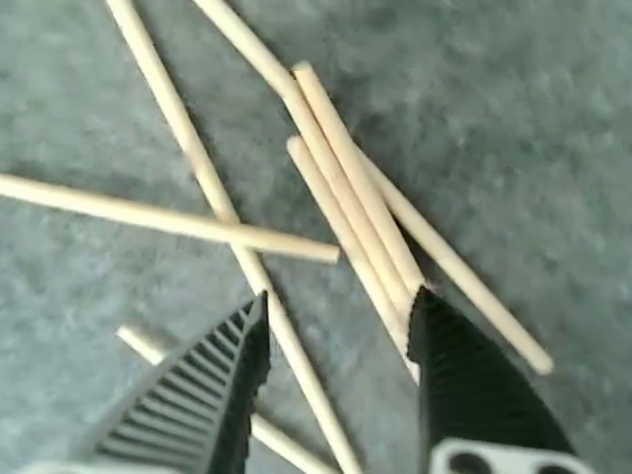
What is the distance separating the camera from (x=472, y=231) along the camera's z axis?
5.89 inches

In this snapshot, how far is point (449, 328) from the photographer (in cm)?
11.0

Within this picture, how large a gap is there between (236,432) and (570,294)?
0.362 feet

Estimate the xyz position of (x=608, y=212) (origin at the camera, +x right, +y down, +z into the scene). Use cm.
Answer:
(8.4, -0.7, 14.7)

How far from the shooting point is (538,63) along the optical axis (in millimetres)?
137

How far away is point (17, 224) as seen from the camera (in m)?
0.152

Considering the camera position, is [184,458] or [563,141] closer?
[184,458]

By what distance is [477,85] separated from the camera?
0.455ft

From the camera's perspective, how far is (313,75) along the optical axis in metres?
0.133

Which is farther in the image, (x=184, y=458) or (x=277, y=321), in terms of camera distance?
(x=277, y=321)

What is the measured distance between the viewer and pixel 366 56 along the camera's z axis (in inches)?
5.40

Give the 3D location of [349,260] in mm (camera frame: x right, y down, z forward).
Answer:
(10, 7, 153)

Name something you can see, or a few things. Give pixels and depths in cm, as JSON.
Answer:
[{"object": "single long stick", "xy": [204, 175], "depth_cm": 14.4}]

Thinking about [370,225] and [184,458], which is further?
[370,225]

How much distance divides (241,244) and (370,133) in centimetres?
4.9

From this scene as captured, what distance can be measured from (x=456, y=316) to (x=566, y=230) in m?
0.058

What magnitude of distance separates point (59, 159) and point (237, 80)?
0.057 meters

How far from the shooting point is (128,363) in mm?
163
